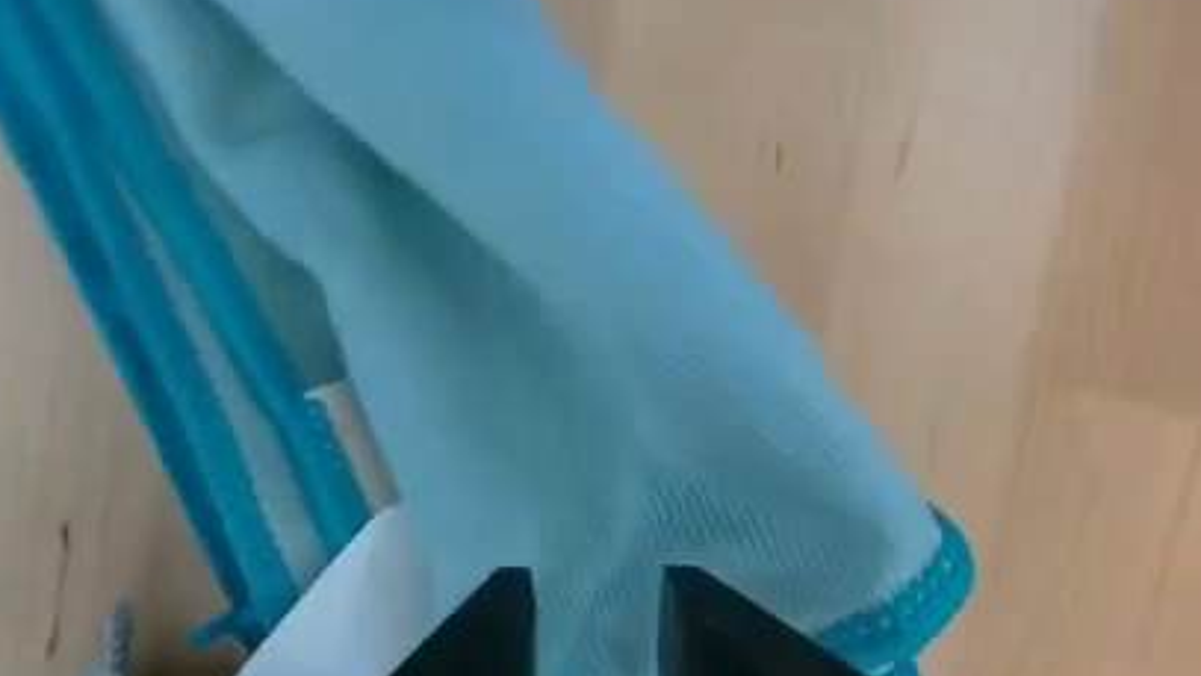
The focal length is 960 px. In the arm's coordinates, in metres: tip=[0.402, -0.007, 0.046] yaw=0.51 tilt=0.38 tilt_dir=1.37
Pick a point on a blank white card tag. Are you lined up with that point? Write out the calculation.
Blank white card tag: at (358, 624)
Going straight down, the gripper lands at: (485, 543)
Gap right in the picture ≈ -0.024 m
Gap up in the picture ≈ -0.007 m
Picture right, in the arm's axes = (cos(yaw), sin(yaw)) = (cos(0.51), sin(0.51)) = (0.873, 0.488)
Picture up, in the arm's axes = (-sin(yaw), cos(yaw)) = (-0.488, 0.873)
Move = gap right × picture right + gap up × picture up = -0.024 × (0.873, 0.488) + (-0.007) × (-0.488, 0.873) = (-0.018, -0.018) m
New position = tip + move = (0.402, -0.007) + (-0.018, -0.018) = (0.384, -0.025) m
Distance to move = √((-0.018)² + (-0.018)²) = 0.025 m
Lined up (within 0.02 m)? 0.025 ≥ 0.02, so no
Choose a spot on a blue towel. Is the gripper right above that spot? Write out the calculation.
Blue towel: at (358, 202)
Going straight down, the gripper lands at: (485, 543)
Gap right in the picture ≈ -0.023 m
Gap up in the picture ≈ 0.052 m
Picture right, in the arm's axes = (cos(yaw), sin(yaw)) = (cos(0.51), sin(0.51)) = (0.873, 0.488)
Picture up, in the arm's axes = (-sin(yaw), cos(yaw)) = (-0.488, 0.873)
Move = gap right × picture right + gap up × picture up = -0.023 × (0.873, 0.488) + 0.052 × (-0.488, 0.873) = (-0.045, 0.034) m
New position = tip + move = (0.402, -0.007) + (-0.045, 0.034) = (0.357, 0.027) m
Distance to move = √((-0.045)² + 0.034²) = 0.056 m
Lined up (within 0.02 m)? 0.056 ≥ 0.02, so no
